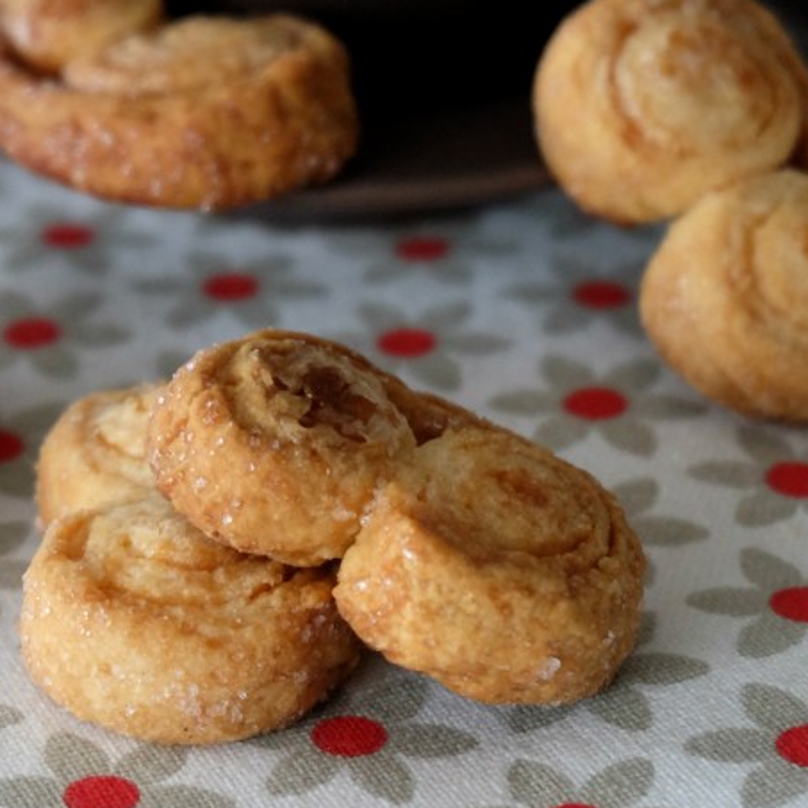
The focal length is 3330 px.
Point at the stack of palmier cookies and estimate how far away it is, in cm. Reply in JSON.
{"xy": [313, 548], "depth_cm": 28.6}
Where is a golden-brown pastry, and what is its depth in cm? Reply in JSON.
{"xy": [152, 97], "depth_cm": 33.7}
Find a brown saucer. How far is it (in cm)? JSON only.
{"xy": [398, 145], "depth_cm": 34.7}
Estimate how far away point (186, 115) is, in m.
0.333
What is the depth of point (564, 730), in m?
0.290
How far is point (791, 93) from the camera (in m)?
0.327
